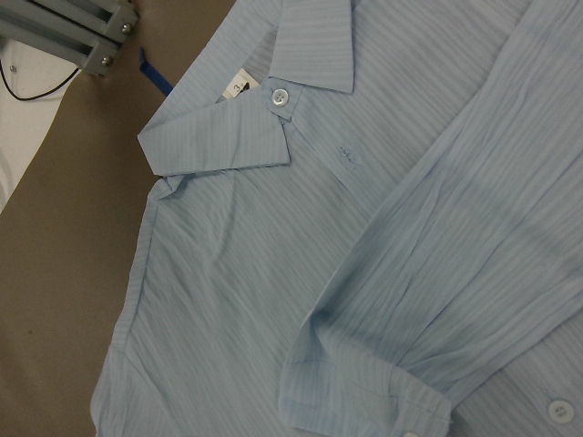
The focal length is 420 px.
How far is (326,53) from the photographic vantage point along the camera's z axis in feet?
0.94

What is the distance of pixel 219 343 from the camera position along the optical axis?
0.32 meters

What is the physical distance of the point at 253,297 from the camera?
1.022ft

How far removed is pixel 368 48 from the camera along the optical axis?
0.28 metres

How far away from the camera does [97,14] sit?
0.33 m

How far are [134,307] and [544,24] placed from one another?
1.166ft

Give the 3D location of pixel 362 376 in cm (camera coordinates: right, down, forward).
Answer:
(4.2, 9.6, 25.3)

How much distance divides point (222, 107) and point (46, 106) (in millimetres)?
380

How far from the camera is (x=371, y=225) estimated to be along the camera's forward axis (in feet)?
0.88

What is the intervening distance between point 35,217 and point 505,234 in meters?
0.41

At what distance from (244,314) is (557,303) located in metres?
0.20

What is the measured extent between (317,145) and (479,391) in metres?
0.18

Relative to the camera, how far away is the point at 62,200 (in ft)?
1.31

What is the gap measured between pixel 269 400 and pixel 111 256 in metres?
0.19

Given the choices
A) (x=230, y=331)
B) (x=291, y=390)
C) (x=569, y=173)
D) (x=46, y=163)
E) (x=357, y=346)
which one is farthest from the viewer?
(x=46, y=163)

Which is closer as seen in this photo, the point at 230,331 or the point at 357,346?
the point at 357,346

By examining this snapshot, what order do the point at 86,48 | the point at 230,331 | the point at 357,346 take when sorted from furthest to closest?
the point at 86,48 → the point at 230,331 → the point at 357,346

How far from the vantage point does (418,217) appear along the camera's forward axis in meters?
0.26

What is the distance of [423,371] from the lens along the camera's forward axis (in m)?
0.25

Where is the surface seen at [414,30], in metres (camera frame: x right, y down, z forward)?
(0.077, -0.117, 0.264)

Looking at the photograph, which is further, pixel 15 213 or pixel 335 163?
pixel 15 213

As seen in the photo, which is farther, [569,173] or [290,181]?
[290,181]

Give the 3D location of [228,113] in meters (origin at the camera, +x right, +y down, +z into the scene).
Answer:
(-0.049, -0.079, 0.322)
